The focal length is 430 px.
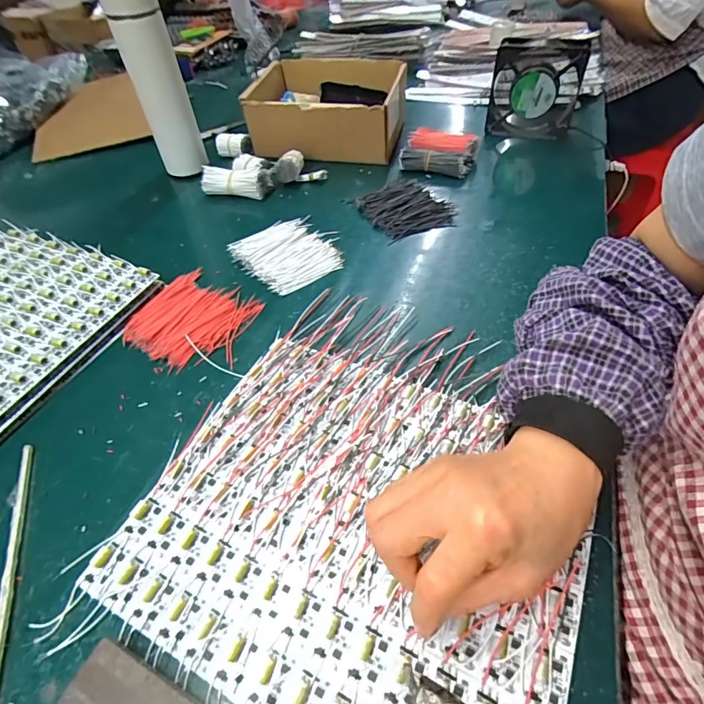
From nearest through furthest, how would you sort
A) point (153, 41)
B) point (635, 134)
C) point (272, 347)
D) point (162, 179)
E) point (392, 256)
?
point (272, 347) → point (392, 256) → point (153, 41) → point (162, 179) → point (635, 134)

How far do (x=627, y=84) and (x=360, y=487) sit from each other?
1.126m

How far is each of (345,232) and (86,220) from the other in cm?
36.9

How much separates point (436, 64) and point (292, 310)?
646mm

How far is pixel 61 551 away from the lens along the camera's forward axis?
0.295 meters

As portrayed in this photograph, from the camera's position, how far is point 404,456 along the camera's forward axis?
322 millimetres

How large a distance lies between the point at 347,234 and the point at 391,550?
0.395 metres

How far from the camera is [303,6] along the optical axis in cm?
166.7

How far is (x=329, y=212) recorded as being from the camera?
0.566 m

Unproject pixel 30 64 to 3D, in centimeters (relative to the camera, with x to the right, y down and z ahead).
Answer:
(-67.8, -60.7, 90.1)

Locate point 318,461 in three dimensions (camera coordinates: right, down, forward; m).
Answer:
(-0.026, 0.083, 0.326)

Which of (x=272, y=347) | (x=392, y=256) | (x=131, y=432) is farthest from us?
(x=392, y=256)

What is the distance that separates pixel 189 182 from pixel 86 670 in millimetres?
625

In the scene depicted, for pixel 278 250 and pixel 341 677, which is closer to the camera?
pixel 341 677

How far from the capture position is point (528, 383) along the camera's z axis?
29.0 centimetres

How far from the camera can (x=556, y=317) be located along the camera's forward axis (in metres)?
0.314

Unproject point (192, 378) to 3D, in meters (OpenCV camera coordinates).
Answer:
(-0.147, 0.024, 0.395)

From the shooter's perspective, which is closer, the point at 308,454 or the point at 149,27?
the point at 308,454

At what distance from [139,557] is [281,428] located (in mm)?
129

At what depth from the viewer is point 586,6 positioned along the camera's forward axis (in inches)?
39.00

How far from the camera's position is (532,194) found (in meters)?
0.575

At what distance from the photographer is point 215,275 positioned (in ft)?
1.636

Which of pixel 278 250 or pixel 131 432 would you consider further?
pixel 278 250
